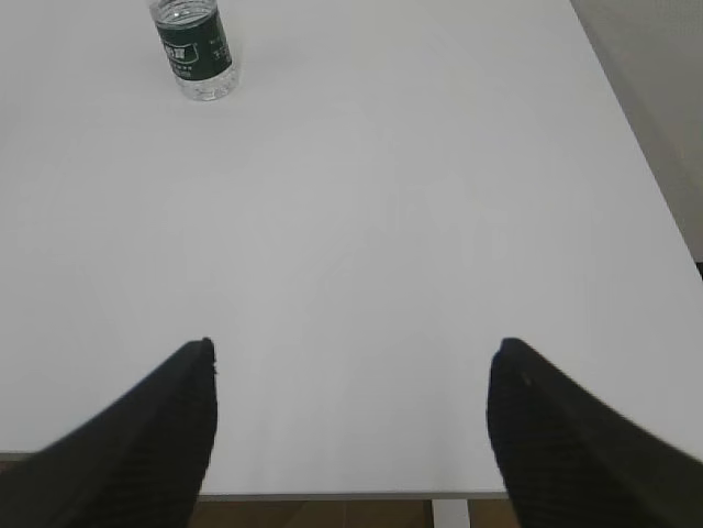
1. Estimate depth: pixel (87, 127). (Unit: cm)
51.9 centimeters
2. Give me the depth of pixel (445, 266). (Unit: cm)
40.6 centimeters
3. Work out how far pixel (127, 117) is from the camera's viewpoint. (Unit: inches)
20.7 inches
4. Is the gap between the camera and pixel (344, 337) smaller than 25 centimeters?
no
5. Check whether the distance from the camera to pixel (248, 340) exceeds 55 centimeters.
no
